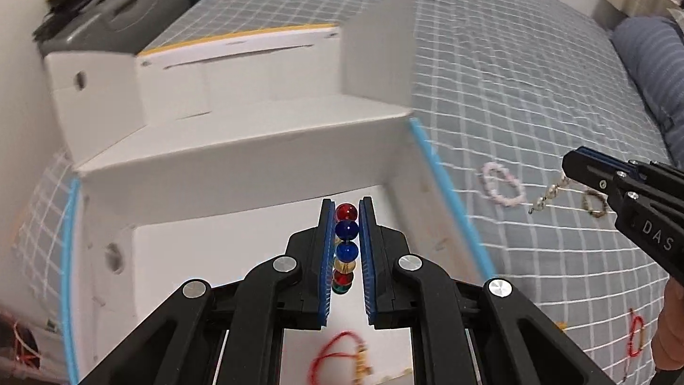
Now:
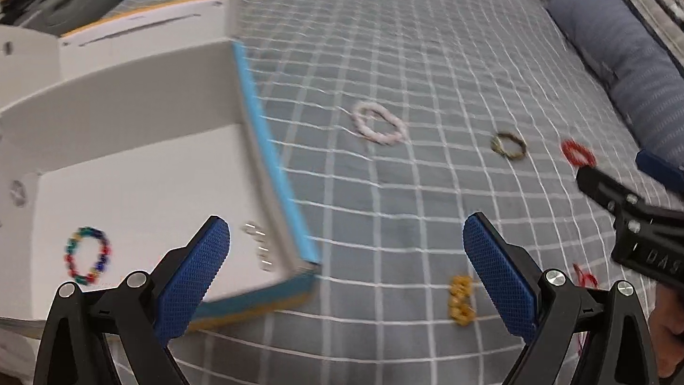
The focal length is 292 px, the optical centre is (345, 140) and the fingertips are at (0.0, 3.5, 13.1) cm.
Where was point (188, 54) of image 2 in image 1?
[359, 128]
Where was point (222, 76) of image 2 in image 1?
[387, 144]
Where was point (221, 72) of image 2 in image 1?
[387, 141]
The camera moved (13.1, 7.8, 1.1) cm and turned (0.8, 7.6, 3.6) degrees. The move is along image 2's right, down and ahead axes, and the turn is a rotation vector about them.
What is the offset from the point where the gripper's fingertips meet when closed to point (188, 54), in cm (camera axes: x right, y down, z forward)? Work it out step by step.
Match in image 1: (359, 128)
Lens distortion: too large to triangulate
Depth ~ 24.8 cm
Right of the camera ~ -15.4 cm
Down from the camera ~ -8.4 cm
From the fingertips = (right, down, depth) - fingertips = (-15.4, -8.4, 24.8) - (0.0, 3.5, 13.1) = (-15.4, -11.9, 11.7) cm
Between the fingers? no
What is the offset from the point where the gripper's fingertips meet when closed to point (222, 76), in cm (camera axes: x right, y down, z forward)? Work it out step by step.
Match in image 1: (387, 144)
Lens distortion: too large to triangulate
Depth ~ 28.5 cm
Right of the camera ~ -13.0 cm
Down from the camera ~ -6.7 cm
From the fingertips = (right, down, depth) - fingertips = (-13.0, -6.7, 28.5) - (0.0, 3.5, 13.1) = (-13.0, -10.2, 15.4) cm
Between the fingers? no
